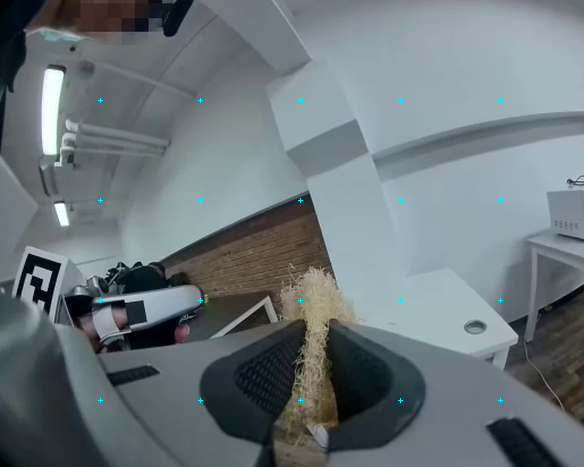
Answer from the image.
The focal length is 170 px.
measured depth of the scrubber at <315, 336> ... 9.8 centimeters
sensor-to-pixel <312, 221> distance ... 120.8 centimeters
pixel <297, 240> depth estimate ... 128.4 centimeters
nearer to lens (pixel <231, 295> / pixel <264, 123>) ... pixel <264, 123>
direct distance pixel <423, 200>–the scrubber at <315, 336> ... 107.6 centimeters
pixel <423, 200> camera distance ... 82.3 centimeters
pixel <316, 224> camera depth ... 119.4 centimeters
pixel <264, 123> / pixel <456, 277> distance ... 151.0 centimeters
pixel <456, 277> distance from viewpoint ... 52.7 centimeters
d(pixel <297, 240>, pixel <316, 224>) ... 19.7 centimeters
